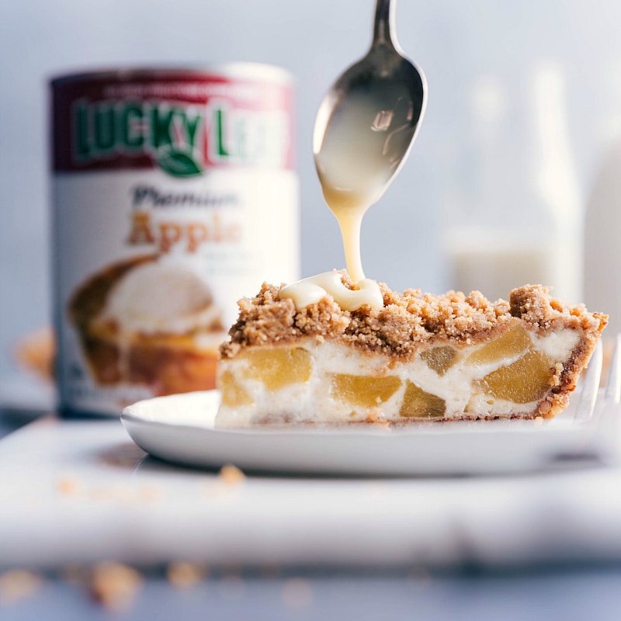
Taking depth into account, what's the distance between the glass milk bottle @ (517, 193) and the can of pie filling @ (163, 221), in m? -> 0.17 meters
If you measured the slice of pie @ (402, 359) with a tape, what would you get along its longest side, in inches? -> 4 inches
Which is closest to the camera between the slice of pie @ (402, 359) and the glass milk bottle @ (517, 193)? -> the slice of pie
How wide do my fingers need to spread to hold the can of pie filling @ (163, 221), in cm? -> 9 centimeters
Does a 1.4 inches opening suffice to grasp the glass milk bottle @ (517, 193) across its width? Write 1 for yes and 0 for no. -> 0
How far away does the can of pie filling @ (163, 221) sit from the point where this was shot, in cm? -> 46 centimeters
